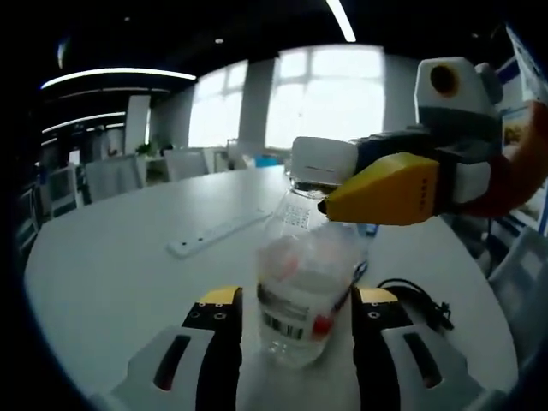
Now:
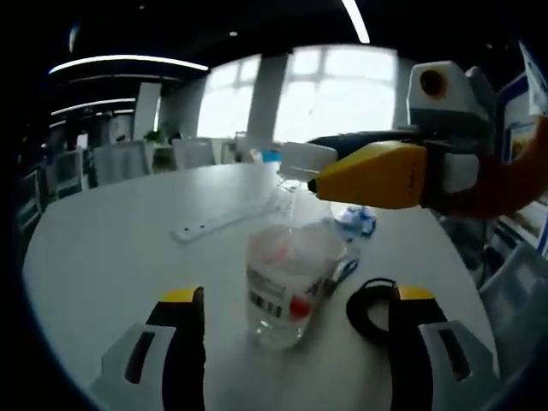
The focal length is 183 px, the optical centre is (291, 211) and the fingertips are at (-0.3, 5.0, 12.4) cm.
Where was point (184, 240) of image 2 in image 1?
[182, 254]
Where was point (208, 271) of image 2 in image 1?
[211, 287]
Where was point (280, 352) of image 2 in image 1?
[301, 369]
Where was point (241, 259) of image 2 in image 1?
[244, 272]
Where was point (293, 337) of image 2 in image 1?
[313, 353]
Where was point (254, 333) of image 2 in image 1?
[269, 352]
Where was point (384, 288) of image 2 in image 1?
[397, 289]
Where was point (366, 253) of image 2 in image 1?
[373, 253]
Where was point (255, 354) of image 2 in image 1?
[273, 374]
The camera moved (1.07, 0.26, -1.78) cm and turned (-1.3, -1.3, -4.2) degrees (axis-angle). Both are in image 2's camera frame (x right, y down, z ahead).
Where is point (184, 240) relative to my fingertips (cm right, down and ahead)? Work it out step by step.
Match in image 1: (182, 254)
Lens distortion: too large to triangulate
Depth by eye ≈ 27.9 cm
Right of the camera ≈ -18.9 cm
Down from the camera ≈ 5.1 cm
Offset = (right, down, depth) - fingertips = (-18.9, 5.1, 27.9) - (-0.3, 5.0, 12.4) = (-18.6, 0.1, 15.5) cm
Between the fingers? no
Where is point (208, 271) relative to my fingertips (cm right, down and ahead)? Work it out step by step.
Match in image 1: (211, 287)
Lens distortion: too large to triangulate
Depth by eye ≈ 22.8 cm
Right of the camera ≈ -11.7 cm
Down from the camera ≈ 8.4 cm
Offset = (right, down, depth) - fingertips = (-11.7, 8.4, 22.8) - (-0.3, 5.0, 12.4) = (-11.4, 3.4, 10.4) cm
Between the fingers? no
